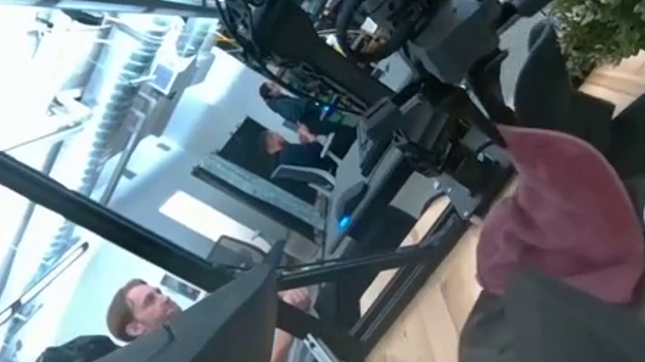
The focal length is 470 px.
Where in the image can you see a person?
(148,313)

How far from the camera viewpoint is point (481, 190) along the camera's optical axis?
671mm

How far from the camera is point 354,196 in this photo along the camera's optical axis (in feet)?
3.700

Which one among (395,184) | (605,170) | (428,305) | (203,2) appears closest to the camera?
(605,170)

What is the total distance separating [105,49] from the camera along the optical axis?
4409 mm

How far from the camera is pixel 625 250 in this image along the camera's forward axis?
355 millimetres

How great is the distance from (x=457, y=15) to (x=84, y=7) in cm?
289.1

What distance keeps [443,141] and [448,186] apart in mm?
137

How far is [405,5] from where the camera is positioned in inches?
14.06

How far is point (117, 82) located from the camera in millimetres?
4452

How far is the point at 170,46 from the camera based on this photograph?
4.512 m

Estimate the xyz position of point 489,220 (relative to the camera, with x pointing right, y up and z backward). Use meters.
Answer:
(0.154, -0.037, -0.418)

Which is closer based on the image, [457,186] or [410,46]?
[410,46]

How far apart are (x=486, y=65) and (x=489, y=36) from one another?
0.082 ft

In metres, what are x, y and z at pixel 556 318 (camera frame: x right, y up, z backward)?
(0.042, -0.025, -0.080)

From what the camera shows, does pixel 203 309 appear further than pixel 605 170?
No

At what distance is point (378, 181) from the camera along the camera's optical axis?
42.17 inches

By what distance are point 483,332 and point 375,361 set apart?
0.963 feet
